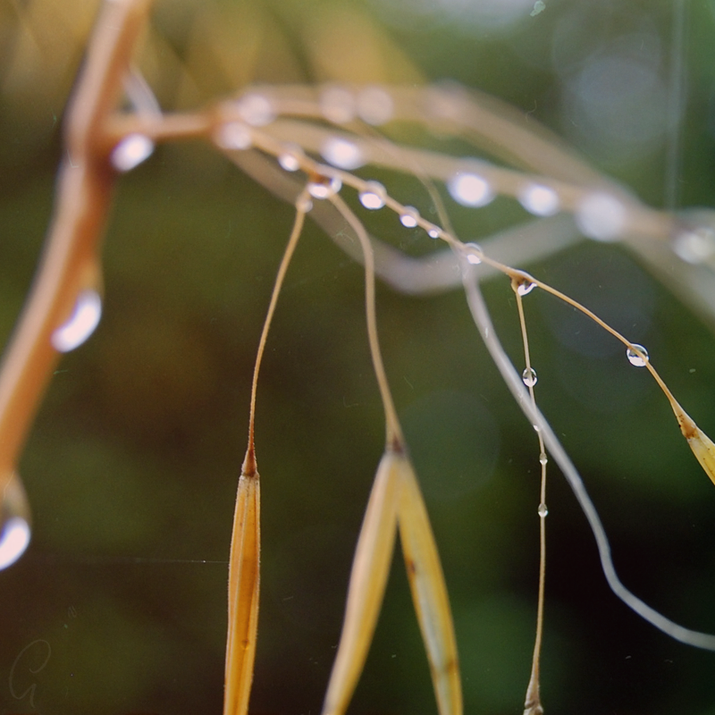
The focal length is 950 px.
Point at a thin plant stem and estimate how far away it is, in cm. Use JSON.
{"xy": [373, 334], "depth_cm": 4.5}
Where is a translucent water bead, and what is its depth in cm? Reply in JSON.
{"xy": [79, 323], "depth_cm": 4.3}
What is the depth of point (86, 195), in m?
0.039
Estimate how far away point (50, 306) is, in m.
0.038
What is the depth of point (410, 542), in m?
0.042
